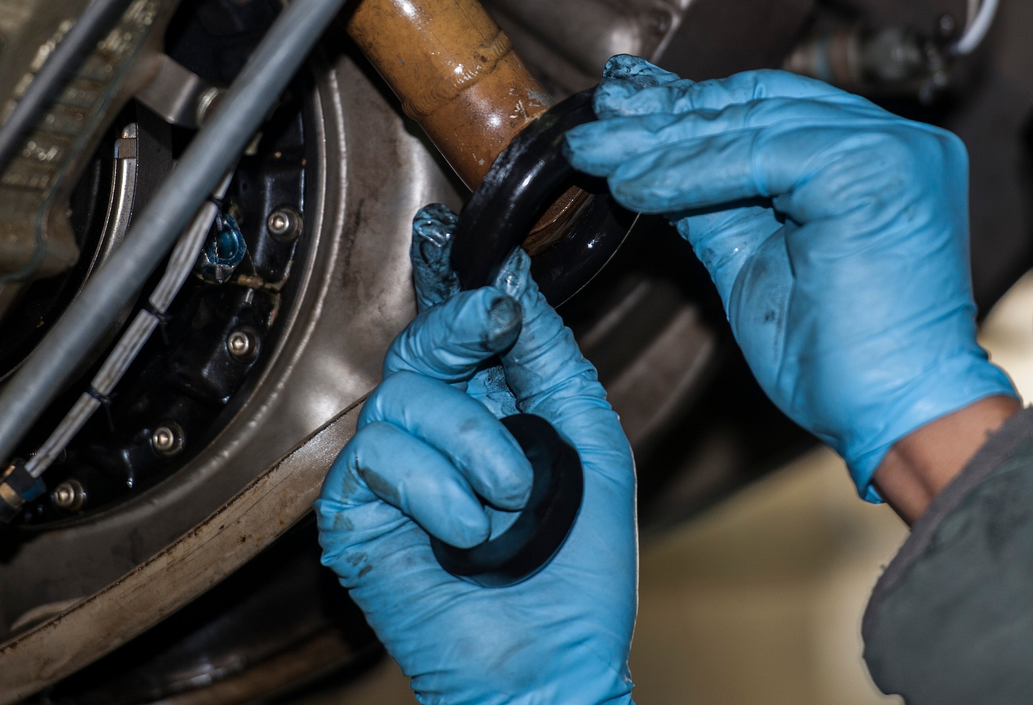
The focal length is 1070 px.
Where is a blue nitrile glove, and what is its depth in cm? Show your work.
Position in the image: (809, 241)
Opposite edges: (635, 58), (964, 405)
Apparent size = √((964 − 635)² + (405 − 58)²) = 478 px
True size ≈ 17.4 cm
Distance = focal length × true size ÷ apparent size = 1070 × 17.4 ÷ 478 = 38.9 cm
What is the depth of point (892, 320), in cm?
38.7
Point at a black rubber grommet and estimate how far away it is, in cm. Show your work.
Position in the image: (530, 200)
Opposite edges: (484, 284), (592, 88)
Apparent size = √((592 − 484)² + (284 − 88)²) = 224 px
True size ≈ 8.1 cm
Distance = focal length × true size ÷ apparent size = 1070 × 8.1 ÷ 224 = 38.7 cm
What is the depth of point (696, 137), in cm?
40.2
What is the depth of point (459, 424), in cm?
39.8
